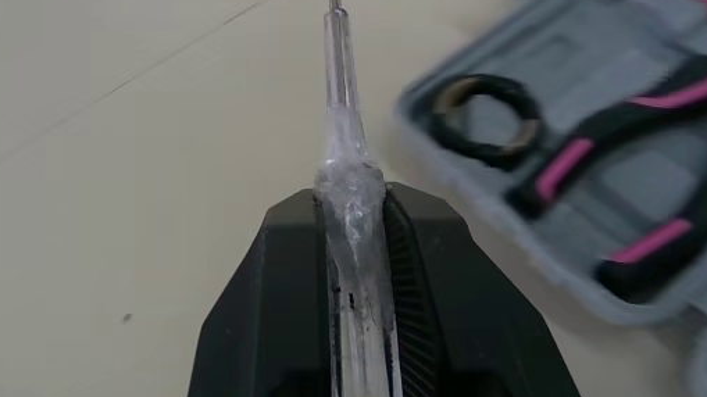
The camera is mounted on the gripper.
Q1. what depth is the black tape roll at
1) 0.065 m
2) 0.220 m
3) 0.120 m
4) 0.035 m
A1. 2) 0.220 m

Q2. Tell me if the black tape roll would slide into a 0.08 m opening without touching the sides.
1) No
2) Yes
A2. 2) Yes

